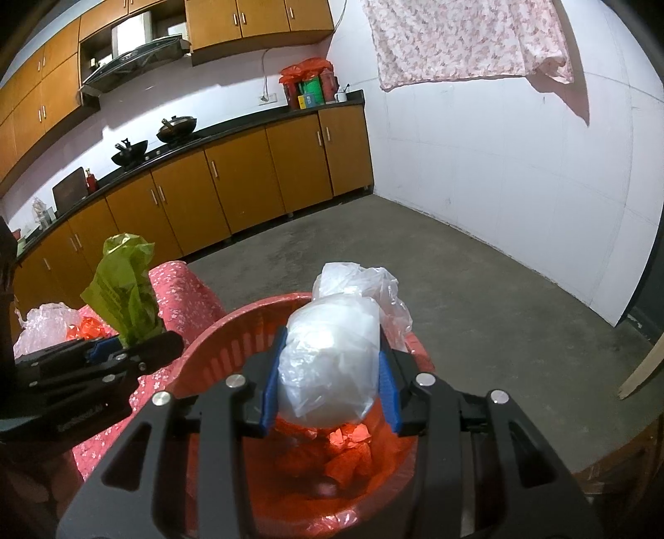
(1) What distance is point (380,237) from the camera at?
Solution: 1.40m
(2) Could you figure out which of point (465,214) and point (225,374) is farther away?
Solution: Point (465,214)
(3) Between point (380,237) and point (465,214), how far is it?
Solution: 0.50m
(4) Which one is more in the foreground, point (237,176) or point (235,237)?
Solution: Point (237,176)
